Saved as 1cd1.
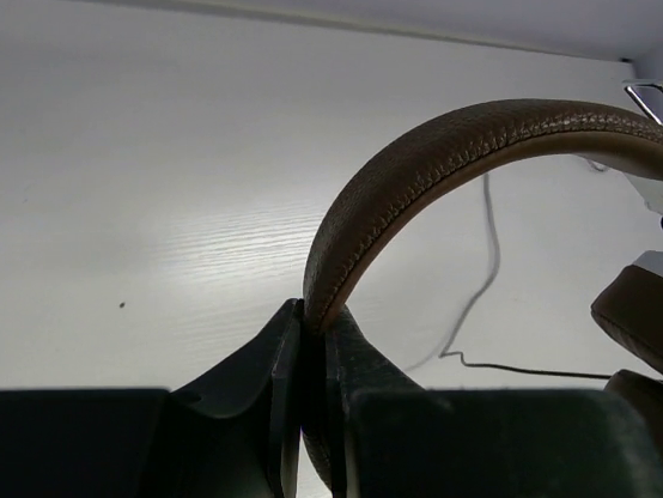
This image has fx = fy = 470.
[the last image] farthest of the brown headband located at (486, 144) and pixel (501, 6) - Pixel (501, 6).
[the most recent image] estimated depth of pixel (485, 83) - 63cm.
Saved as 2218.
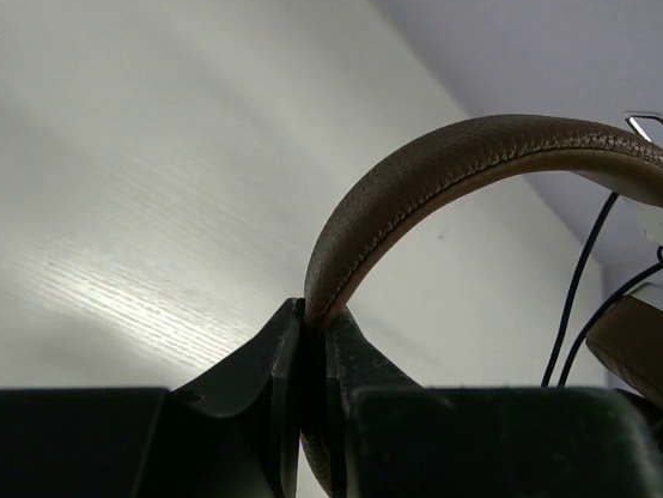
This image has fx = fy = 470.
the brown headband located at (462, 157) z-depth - 11cm.
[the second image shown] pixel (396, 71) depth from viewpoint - 50cm.
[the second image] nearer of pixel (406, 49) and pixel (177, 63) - Pixel (177, 63).
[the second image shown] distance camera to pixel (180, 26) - 32cm.
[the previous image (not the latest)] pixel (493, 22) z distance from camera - 62cm.
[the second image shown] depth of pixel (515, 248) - 60cm.
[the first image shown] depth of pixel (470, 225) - 57cm.
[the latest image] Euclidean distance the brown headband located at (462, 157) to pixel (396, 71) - 42cm.
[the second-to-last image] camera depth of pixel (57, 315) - 37cm.
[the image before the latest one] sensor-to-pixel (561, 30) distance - 66cm.
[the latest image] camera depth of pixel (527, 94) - 56cm.
